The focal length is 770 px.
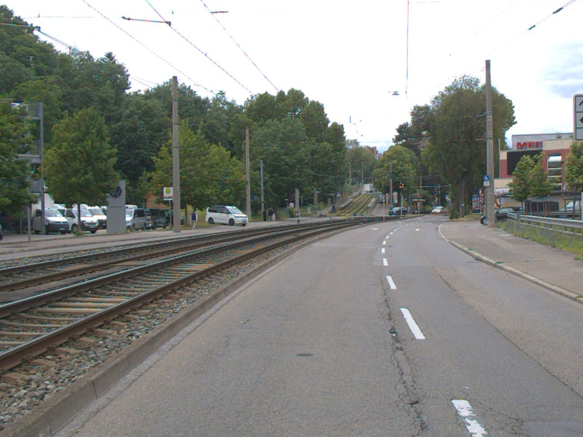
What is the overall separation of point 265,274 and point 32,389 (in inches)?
442

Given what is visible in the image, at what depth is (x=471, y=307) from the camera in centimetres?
1230

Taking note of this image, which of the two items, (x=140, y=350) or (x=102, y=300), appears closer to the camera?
(x=140, y=350)

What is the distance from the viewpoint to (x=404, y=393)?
6.56m

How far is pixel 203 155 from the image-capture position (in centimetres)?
7425

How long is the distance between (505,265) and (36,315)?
12.5 metres

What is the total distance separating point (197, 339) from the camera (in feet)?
29.9

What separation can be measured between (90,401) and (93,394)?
0.85 feet

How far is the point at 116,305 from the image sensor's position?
12411 mm

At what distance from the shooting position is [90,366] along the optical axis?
7.19m

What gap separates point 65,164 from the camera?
50.1 meters

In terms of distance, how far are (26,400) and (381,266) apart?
1541 centimetres

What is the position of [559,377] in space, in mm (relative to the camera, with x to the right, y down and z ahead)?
(2579, 1457, 7292)

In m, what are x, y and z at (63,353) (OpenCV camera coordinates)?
(-2.42, 1.37, 8.38)

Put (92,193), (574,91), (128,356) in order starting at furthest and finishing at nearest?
(92,193) → (574,91) → (128,356)

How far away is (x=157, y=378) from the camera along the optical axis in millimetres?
7146

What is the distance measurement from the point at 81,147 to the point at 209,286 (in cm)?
3750

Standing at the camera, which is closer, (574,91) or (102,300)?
(102,300)

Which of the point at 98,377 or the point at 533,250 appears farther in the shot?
the point at 533,250

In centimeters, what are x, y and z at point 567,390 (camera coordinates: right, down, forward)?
(244, 145, 670)

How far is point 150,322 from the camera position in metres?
10.1

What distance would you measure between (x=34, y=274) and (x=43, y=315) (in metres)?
8.34

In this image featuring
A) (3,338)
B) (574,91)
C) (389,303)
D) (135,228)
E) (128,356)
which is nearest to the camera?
(128,356)
